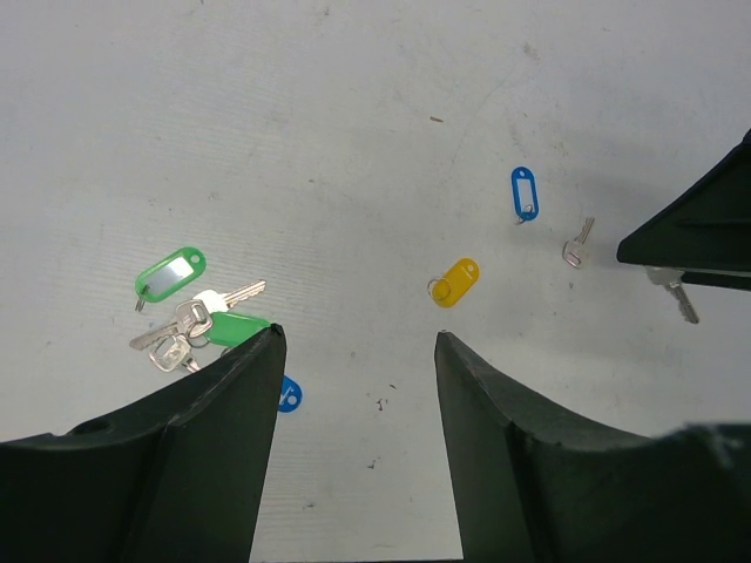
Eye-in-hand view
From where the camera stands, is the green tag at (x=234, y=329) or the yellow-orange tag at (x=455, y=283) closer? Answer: green tag
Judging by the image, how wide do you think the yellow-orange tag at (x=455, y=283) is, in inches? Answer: 0.9
